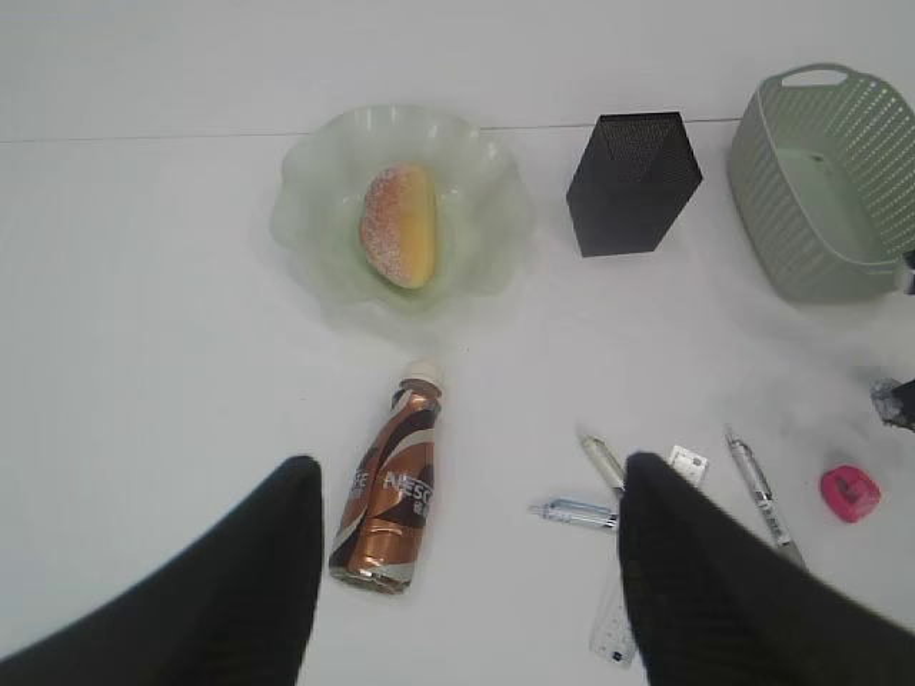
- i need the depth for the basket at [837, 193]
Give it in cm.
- Maybe 71.1 cm.
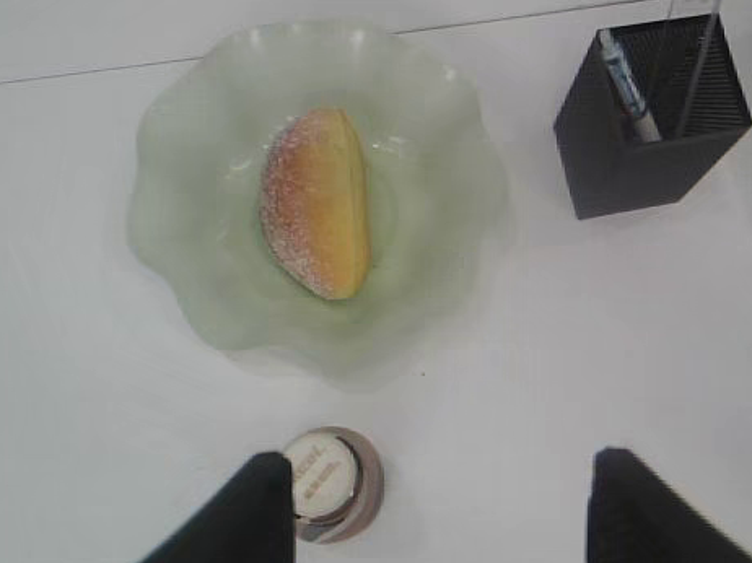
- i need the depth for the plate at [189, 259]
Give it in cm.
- Maybe 46.7 cm.
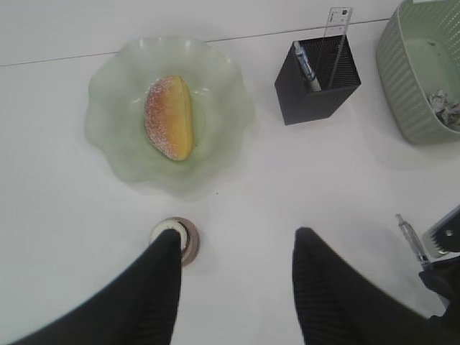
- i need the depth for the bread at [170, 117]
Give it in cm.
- Maybe 45.0 cm.
